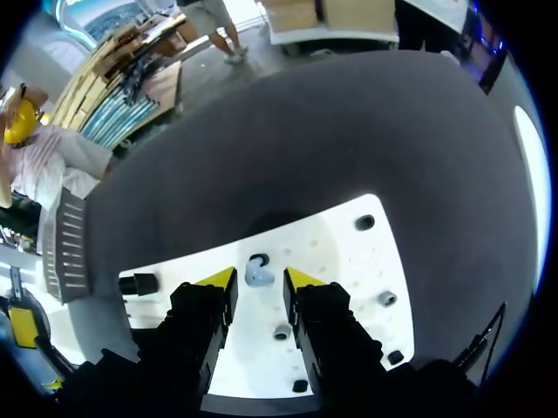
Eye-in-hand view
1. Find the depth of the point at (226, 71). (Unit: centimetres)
About 128.8 cm
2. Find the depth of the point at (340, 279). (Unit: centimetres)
About 11.4 cm
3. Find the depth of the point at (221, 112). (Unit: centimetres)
About 19.3 cm
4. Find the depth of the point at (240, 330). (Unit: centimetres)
About 12.2 cm
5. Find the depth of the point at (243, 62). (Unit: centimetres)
About 126.4 cm
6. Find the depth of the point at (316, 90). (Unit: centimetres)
About 16.8 cm
